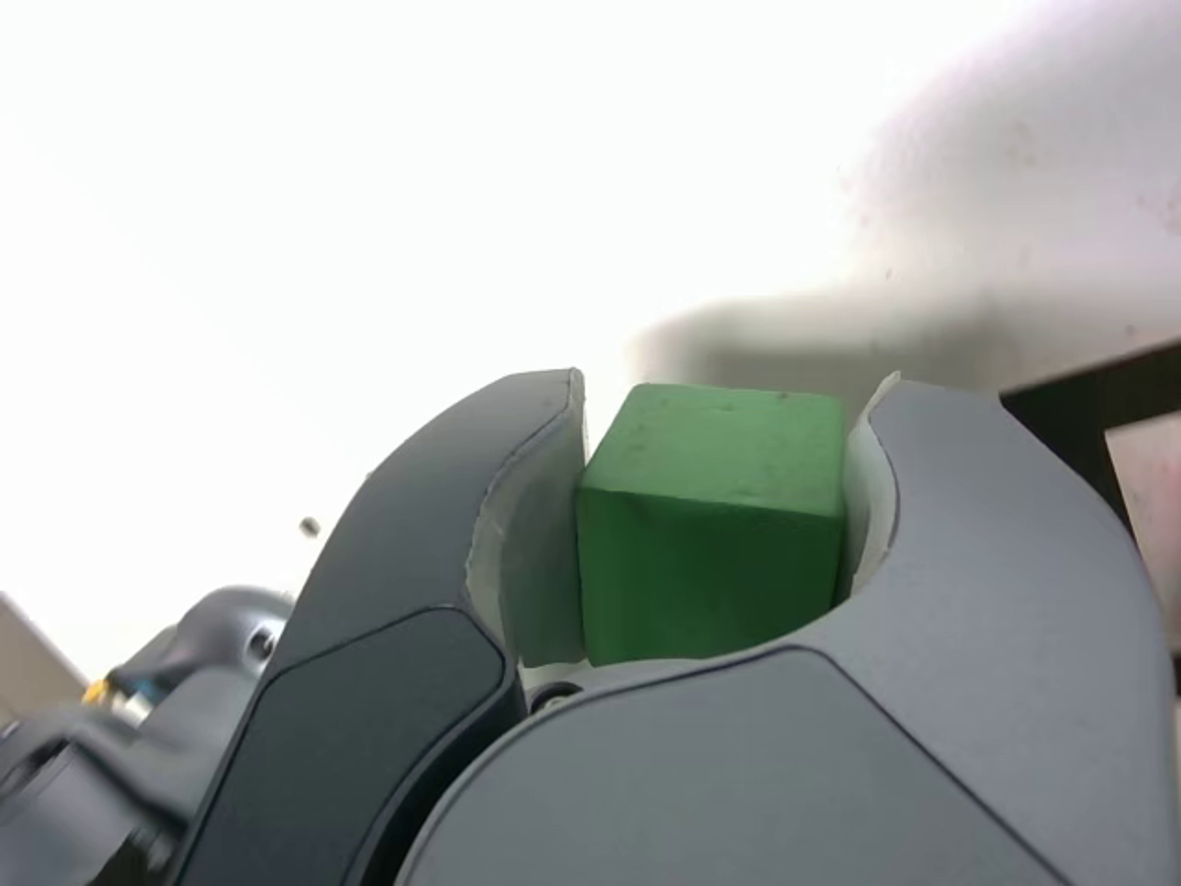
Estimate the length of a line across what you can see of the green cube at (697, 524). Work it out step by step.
Real span ≈ 3.9 cm
Endpoints: (578, 524), (844, 524)
Apparent span = 844 − 578 = 266 px
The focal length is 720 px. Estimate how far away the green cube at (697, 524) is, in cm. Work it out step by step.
Depth = focal length × real span / apparent span = 720 × 3.9 / 266 = 10.6 cm
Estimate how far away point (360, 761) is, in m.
0.062
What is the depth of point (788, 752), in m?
0.055
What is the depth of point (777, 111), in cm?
15.9
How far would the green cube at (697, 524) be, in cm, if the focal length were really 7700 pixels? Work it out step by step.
Depth = focal length × real span / apparent span = 7700 × 3.9 / 266 = 112.9 cm
